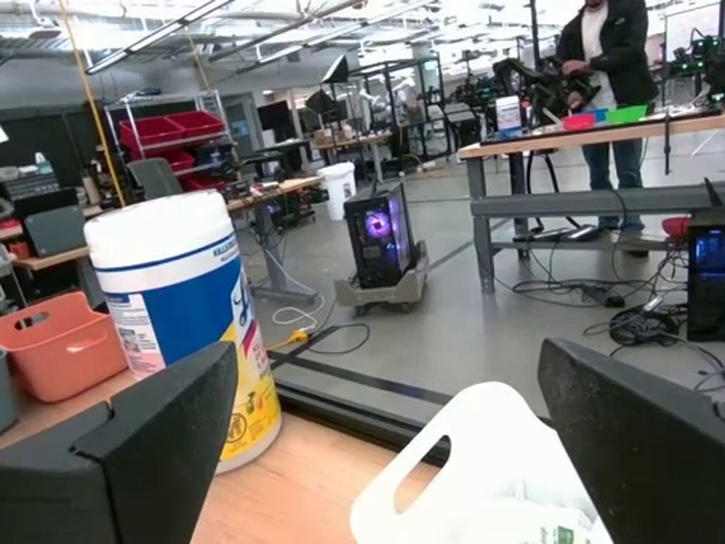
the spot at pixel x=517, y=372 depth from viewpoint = 170 cm
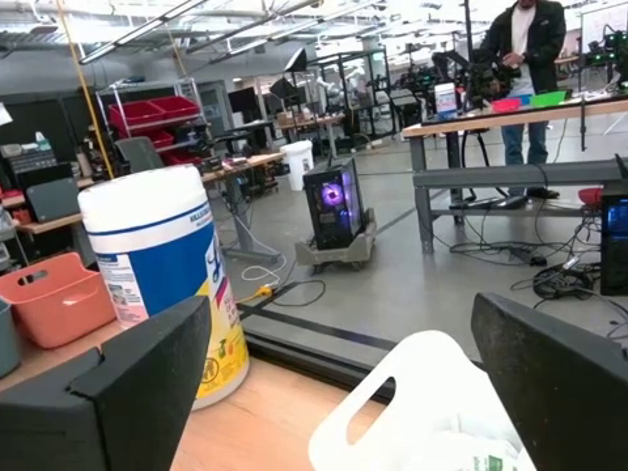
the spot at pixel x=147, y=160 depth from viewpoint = 267 cm
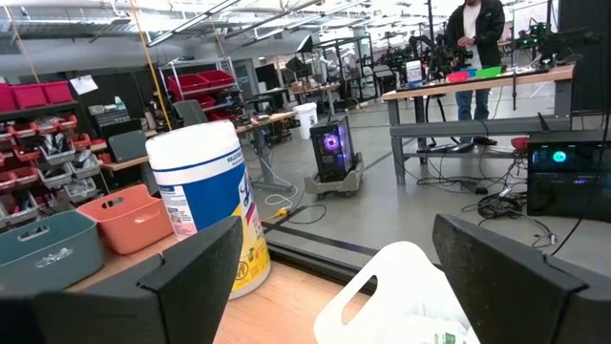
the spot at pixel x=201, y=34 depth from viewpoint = 401 cm
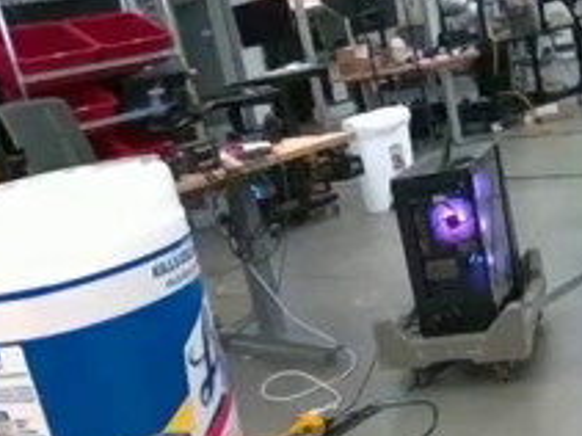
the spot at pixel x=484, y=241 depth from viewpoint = 231 cm
